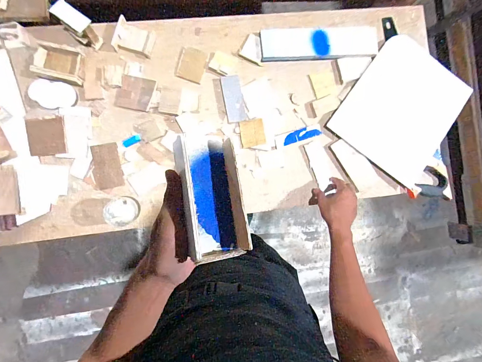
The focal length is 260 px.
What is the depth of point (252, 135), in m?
0.679
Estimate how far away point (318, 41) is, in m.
0.686
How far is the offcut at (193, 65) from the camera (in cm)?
68.4
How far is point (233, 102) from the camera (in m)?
0.676
